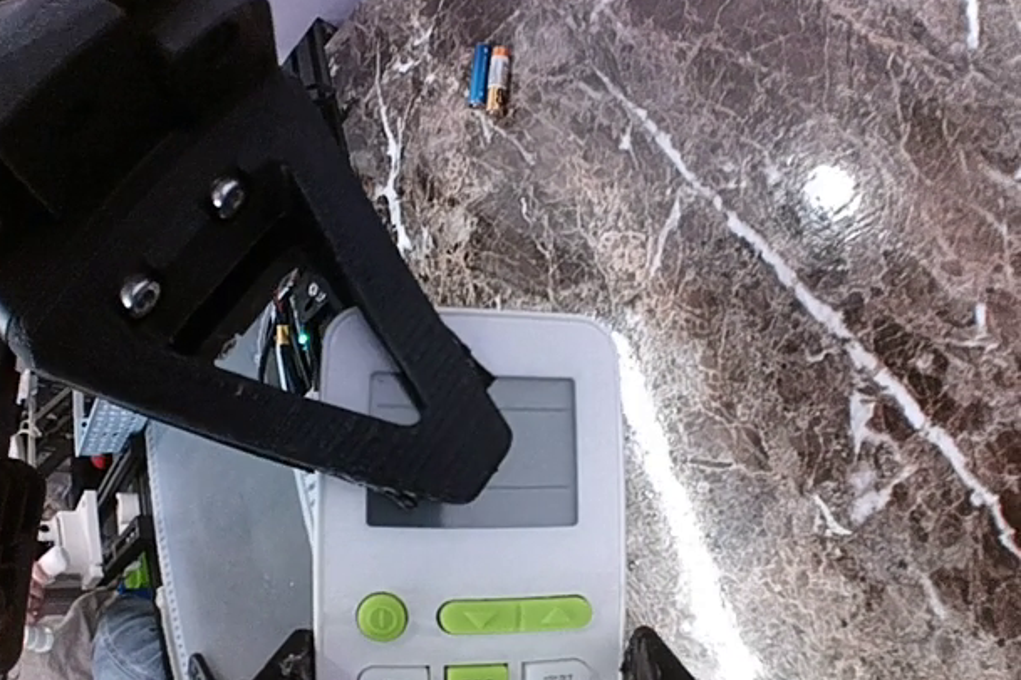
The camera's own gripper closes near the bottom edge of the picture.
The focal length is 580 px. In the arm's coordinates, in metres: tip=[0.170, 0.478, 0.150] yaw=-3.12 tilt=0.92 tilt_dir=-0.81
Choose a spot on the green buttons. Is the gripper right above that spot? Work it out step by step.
Green buttons: at (515, 613)
Going straight down, the gripper lands at: (471, 659)
Error right in the image ≈ 0.009 m
Error up in the image ≈ 0.010 m
Image right, in the arm's axes = (cos(yaw), sin(yaw)) = (cos(-3.12), sin(-3.12)) = (-1.000, -0.022)
Image up, in the arm's axes = (-sin(yaw), cos(yaw)) = (0.022, -1.000)
Move = error right * image right + error up * image up = 0.009 * (-1.000, -0.022) + 0.010 * (0.022, -1.000) = (-0.009, -0.010) m
Target = tip + move = (0.170, 0.478) + (-0.009, -0.010) = (0.161, 0.468) m
Distance to move = sqrt((-0.009)^2 + (-0.010)^2) = 0.013 m
Lined up (within 0.02 m)? 0.013 < 0.02, so yes
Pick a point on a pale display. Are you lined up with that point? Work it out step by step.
Pale display: at (518, 417)
Going straight down, the gripper lands at: (471, 659)
Error right in the image ≈ 0.009 m
Error up in the image ≈ 0.043 m
Image right, in the arm's axes = (cos(yaw), sin(yaw)) = (cos(-3.12), sin(-3.12)) = (-1.000, -0.022)
Image up, in the arm's axes = (-sin(yaw), cos(yaw)) = (0.022, -1.000)
Move = error right * image right + error up * image up = 0.009 * (-1.000, -0.022) + 0.043 * (0.022, -1.000) = (-0.008, -0.043) m
Target = tip + move = (0.170, 0.478) + (-0.008, -0.043) = (0.162, 0.435) m
Distance to move = sqrt((-0.008)^2 + (-0.043)^2) = 0.044 m
Lined up (within 0.02 m)? 0.044 >= 0.02, so no
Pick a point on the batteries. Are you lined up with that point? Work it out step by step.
Batteries: at (488, 77)
Going straight down, the gripper lands at: (471, 659)
Error right in the image ≈ -0.098 m, ignoring height (the point only appears right of the landing spot because of the viewpoint)
Error up in the image ≈ 0.248 m
Image right, in the arm's axes = (cos(yaw), sin(yaw)) = (cos(-3.12), sin(-3.12)) = (-1.000, -0.022)
Image up, in the arm's axes = (-sin(yaw), cos(yaw)) = (0.022, -1.000)
Move = error right * image right + error up * image up = -0.098 * (-1.000, -0.022) + 0.248 * (0.022, -1.000) = (0.103, -0.246) m
Target = tip + move = (0.170, 0.478) + (0.103, -0.246) = (0.273, 0.232) m
Distance to move = sqrt(0.103^2 + (-0.246)^2) = 0.267 m
Lined up (within 0.02 m)? 0.267 >= 0.02, so no
